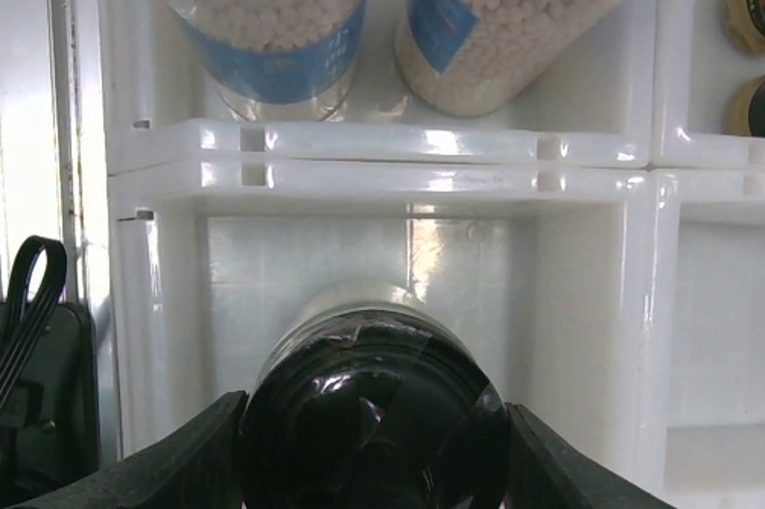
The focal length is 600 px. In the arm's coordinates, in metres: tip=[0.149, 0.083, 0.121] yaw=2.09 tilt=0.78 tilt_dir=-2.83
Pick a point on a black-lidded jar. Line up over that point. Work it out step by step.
Black-lidded jar: pixel (376, 430)
Spot straight below the gripper: (383, 414)
Gap right in the image ≈ -0.006 m
Gap up in the image ≈ 0.003 m
Image right, in the arm's axes = (cos(yaw), sin(yaw)) = (cos(2.09), sin(2.09)) = (-0.496, 0.868)
Image up, in the arm's axes = (-sin(yaw), cos(yaw)) = (-0.868, -0.496)
Move = gap right * image right + gap up * image up = -0.006 * (-0.496, 0.868) + 0.003 * (-0.868, -0.496) = (0.000, -0.007) m
New position = tip + move = (0.149, 0.083) + (0.000, -0.007) = (0.149, 0.076) m
Length of the move = sqrt(0.000^2 + (-0.007)^2) = 0.007 m
Lined up before moving (within 0.02 m)? 0.007 < 0.02, so yes
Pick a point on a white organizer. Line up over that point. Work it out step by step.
White organizer: pixel (586, 113)
Spot straight below the gripper: (383, 414)
Gap right in the image ≈ 0.078 m
Gap up in the image ≈ 0.090 m
Image right, in the arm's axes = (cos(yaw), sin(yaw)) = (cos(2.09), sin(2.09)) = (-0.496, 0.868)
Image up, in the arm's axes = (-sin(yaw), cos(yaw)) = (-0.868, -0.496)
Move = gap right * image right + gap up * image up = 0.078 * (-0.496, 0.868) + 0.090 * (-0.868, -0.496) = (-0.117, 0.023) m
New position = tip + move = (0.149, 0.083) + (-0.117, 0.023) = (0.032, 0.106) m
Length of the move = sqrt((-0.117)^2 + 0.023^2) = 0.119 m
Lined up before moving (within 0.02 m)? 0.119 >= 0.02, so no
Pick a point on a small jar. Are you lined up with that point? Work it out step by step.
Small jar: pixel (276, 37)
Spot straight below the gripper: (383, 414)
Gap right in the image ≈ -0.025 m
Gap up in the image ≈ 0.093 m
Image right, in the arm's axes = (cos(yaw), sin(yaw)) = (cos(2.09), sin(2.09)) = (-0.496, 0.868)
Image up, in the arm's axes = (-sin(yaw), cos(yaw)) = (-0.868, -0.496)
Move = gap right * image right + gap up * image up = -0.025 * (-0.496, 0.868) + 0.093 * (-0.868, -0.496) = (-0.068, -0.068) m
New position = tip + move = (0.149, 0.083) + (-0.068, -0.068) = (0.081, 0.015) m
Length of the move = sqrt((-0.068)^2 + (-0.068)^2) = 0.096 m
Lined up (within 0.02 m)? 0.096 >= 0.02, so no
